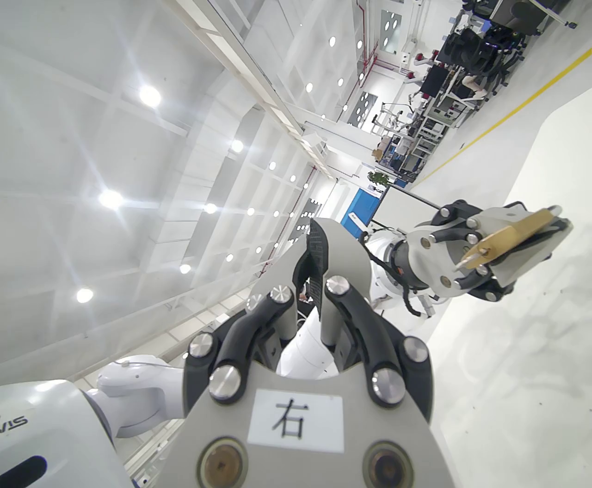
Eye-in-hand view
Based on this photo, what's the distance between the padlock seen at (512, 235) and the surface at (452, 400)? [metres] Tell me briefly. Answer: Roughly 0.36m in a straight line.
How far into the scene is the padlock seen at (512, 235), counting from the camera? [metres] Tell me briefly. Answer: Maybe 0.12m.
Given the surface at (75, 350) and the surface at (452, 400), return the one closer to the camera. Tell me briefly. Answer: Pretty sure it's the surface at (452, 400).
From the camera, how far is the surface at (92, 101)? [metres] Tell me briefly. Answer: Close to 2.42m.
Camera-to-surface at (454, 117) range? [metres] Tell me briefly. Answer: Close to 4.43m.
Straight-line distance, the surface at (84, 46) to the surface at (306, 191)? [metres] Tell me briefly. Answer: Estimated: 5.76m.
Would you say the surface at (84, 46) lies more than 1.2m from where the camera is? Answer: yes
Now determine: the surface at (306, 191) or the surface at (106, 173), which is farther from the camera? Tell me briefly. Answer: The surface at (306, 191), I'd say.
